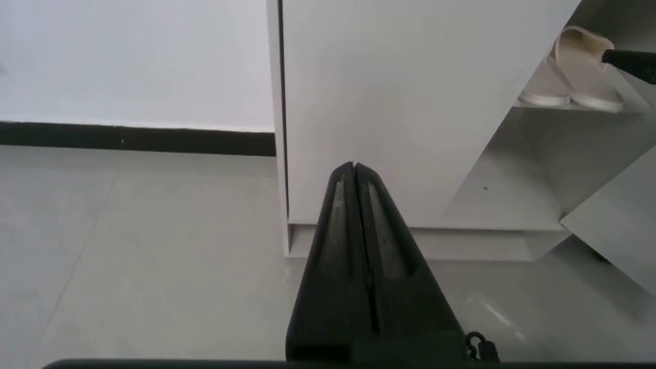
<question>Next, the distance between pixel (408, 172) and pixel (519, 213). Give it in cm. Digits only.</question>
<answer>27.7</answer>
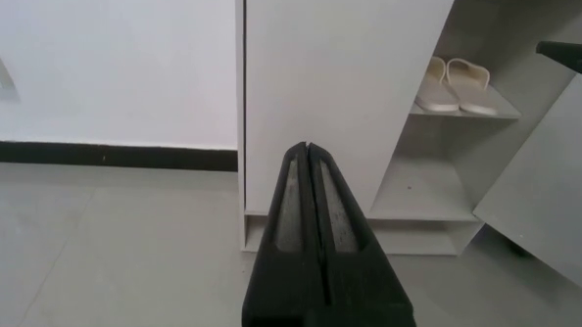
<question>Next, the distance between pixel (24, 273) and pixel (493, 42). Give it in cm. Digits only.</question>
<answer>108.4</answer>
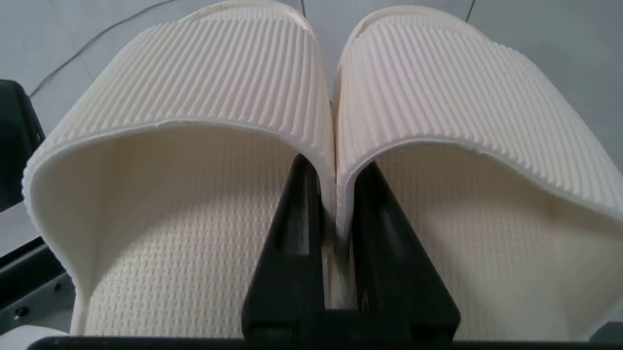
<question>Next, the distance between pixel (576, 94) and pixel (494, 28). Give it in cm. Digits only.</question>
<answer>11.3</answer>
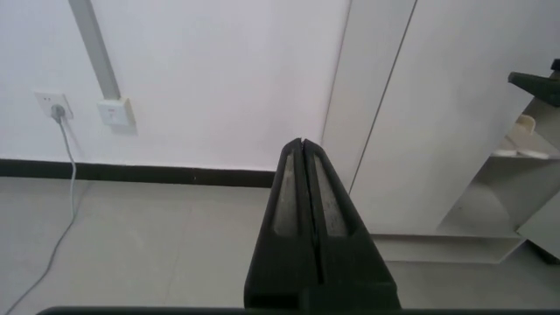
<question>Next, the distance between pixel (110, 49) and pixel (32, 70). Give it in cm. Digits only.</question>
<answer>21.2</answer>
